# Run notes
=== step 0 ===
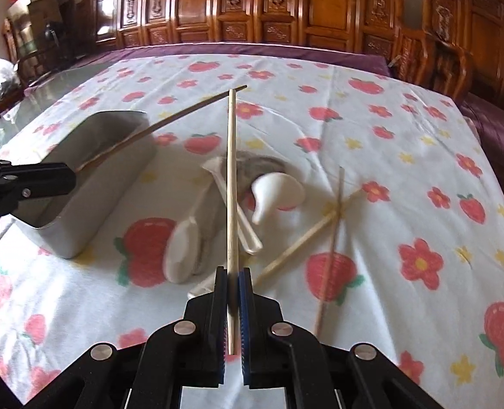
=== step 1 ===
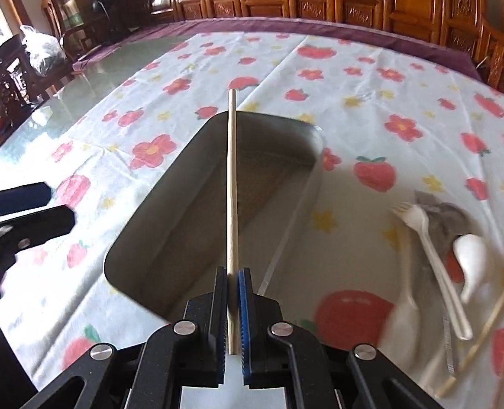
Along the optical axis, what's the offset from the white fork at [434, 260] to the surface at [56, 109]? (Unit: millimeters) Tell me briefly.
About 340 mm further away.
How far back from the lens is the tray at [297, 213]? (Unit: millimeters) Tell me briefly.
About 187 mm.
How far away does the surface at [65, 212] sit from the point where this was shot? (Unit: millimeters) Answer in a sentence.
I'd say 126 mm.
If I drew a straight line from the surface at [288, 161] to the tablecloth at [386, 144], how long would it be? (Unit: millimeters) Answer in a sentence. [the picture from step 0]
They're about 160 mm apart.
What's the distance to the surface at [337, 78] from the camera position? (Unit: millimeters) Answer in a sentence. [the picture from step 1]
It's roughly 397 mm from the lens.
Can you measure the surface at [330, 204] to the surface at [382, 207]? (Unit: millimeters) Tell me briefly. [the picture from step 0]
approx 61 mm
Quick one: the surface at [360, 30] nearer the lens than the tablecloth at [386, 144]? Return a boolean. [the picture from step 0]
false
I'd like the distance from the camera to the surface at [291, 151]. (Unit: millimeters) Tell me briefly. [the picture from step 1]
278 mm from the camera.
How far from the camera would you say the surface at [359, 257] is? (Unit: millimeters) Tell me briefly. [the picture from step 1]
Estimated at 214 mm.
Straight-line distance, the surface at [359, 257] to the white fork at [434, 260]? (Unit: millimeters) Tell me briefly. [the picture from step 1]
About 69 mm.
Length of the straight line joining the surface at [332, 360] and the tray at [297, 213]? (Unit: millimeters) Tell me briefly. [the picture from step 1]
Somewhere around 124 mm.
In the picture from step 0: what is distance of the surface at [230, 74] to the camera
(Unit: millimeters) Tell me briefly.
Maybe 530 mm.
